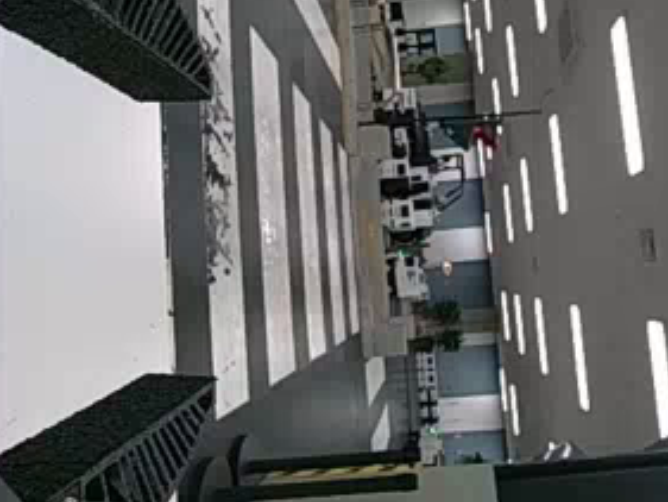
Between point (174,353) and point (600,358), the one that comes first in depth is point (174,353).
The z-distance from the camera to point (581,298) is 568 cm.
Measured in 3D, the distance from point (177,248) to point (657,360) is 348 cm.
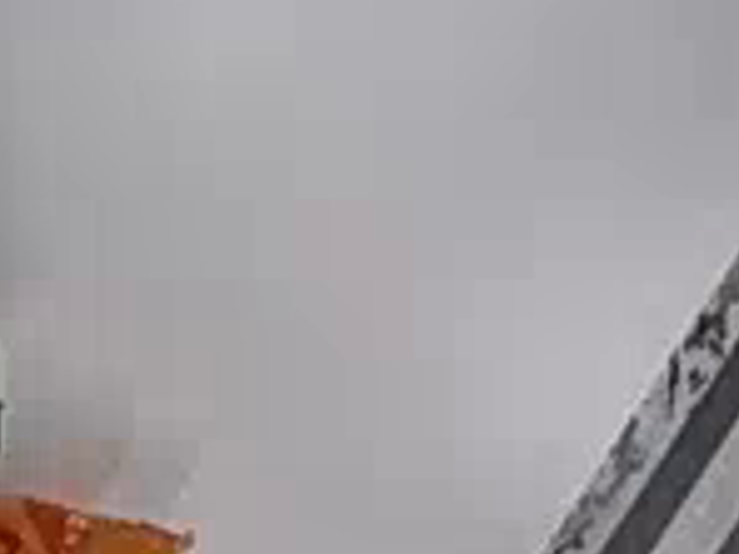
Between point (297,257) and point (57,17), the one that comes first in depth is point (57,17).
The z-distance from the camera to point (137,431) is 27 cm.
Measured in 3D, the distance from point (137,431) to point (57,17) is 11 cm.
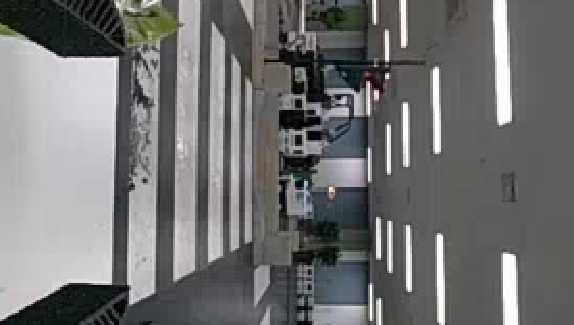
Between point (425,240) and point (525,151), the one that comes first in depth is point (525,151).
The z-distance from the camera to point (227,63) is 487 cm.
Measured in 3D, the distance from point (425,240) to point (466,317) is 214 cm.
